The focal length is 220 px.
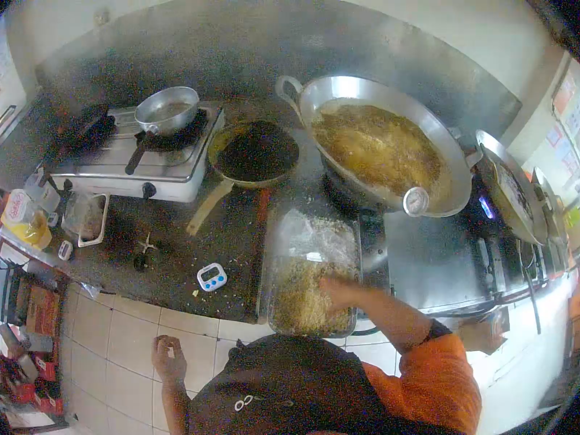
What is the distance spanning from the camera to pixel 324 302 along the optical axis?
1.643 feet

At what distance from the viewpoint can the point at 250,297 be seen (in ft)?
1.704

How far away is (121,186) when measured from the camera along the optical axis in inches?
19.72

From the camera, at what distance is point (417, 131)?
0.587m

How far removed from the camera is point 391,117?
0.597m

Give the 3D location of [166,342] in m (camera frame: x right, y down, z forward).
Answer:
(-0.254, 0.264, 0.361)

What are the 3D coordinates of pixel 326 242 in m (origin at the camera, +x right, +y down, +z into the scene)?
(0.098, 0.066, 0.590)

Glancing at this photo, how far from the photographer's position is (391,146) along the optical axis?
0.515 meters

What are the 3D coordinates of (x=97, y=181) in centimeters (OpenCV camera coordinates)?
(-58.3, -10.9, 48.3)

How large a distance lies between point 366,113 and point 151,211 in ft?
2.235

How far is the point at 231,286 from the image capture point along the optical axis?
0.518 meters

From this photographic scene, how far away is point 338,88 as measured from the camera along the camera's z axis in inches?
23.53

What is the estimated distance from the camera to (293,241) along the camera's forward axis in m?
0.579
